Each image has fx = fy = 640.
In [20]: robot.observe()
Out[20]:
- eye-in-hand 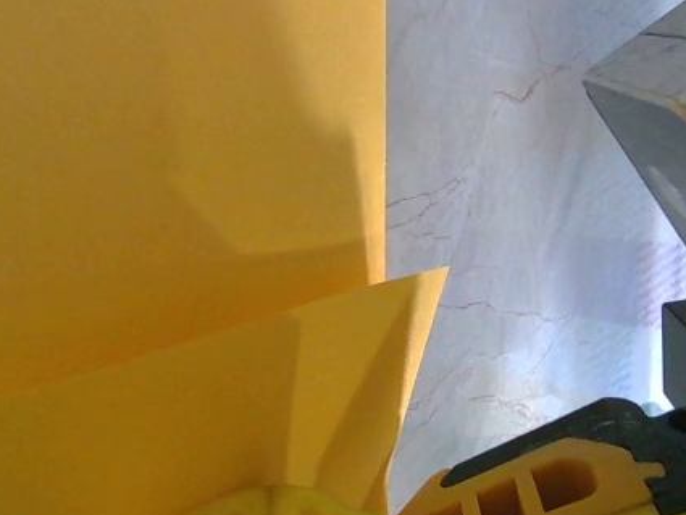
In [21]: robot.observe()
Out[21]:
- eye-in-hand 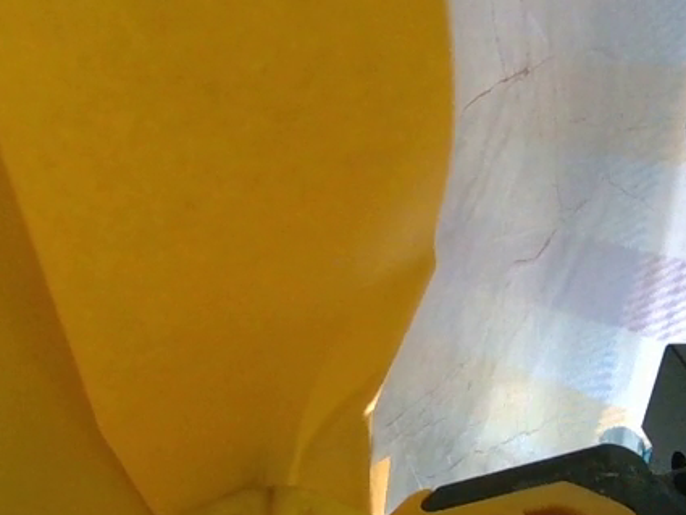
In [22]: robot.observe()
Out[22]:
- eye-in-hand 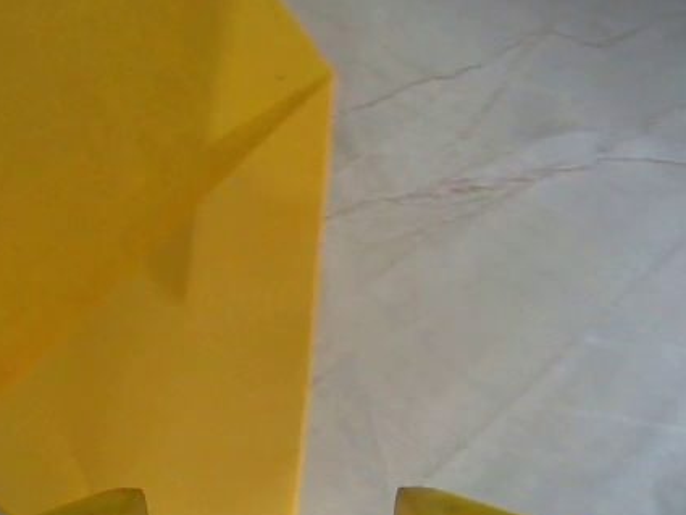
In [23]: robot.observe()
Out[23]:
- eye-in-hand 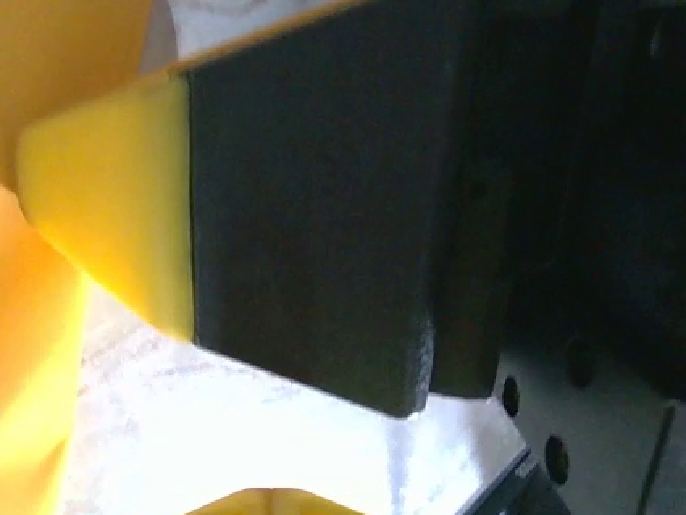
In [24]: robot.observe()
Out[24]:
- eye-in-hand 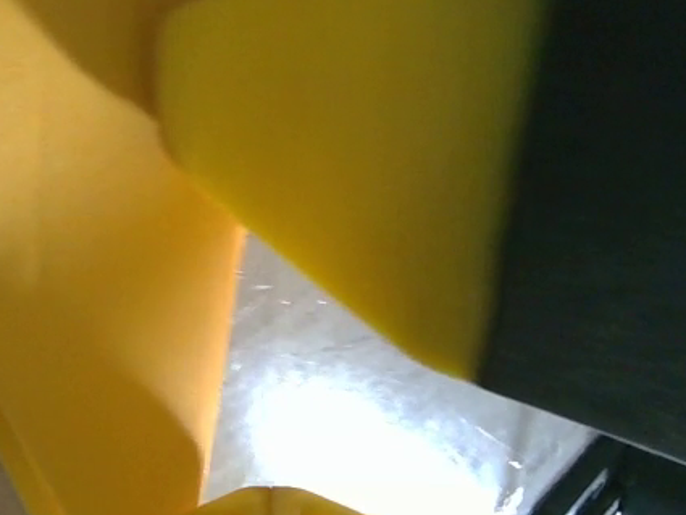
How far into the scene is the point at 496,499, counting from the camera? 232mm
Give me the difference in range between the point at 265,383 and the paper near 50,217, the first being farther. 39mm
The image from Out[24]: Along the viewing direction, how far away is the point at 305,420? 113mm
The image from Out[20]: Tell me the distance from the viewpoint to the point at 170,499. 75mm
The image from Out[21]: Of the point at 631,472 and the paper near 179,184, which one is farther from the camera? the point at 631,472
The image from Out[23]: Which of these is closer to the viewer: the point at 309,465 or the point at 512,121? the point at 512,121
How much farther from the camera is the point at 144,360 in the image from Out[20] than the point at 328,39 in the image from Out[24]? 25mm
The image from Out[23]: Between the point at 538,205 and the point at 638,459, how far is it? 34mm
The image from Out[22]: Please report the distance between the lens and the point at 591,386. 177mm
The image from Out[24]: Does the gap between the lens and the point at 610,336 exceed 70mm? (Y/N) N
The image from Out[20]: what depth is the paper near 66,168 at 65mm
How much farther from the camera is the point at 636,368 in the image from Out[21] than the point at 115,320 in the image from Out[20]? 282mm
